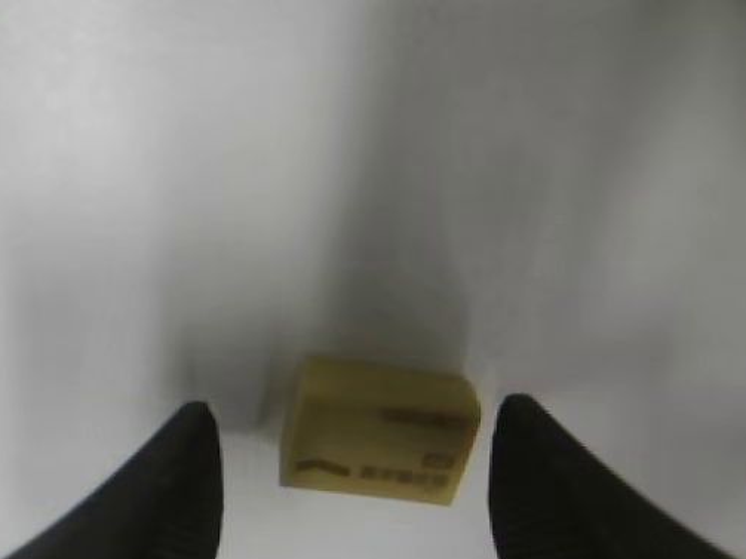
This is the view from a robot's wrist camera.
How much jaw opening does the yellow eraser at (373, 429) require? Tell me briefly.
To grasp the yellow eraser at (373, 429), the gripper must open about 23 millimeters.

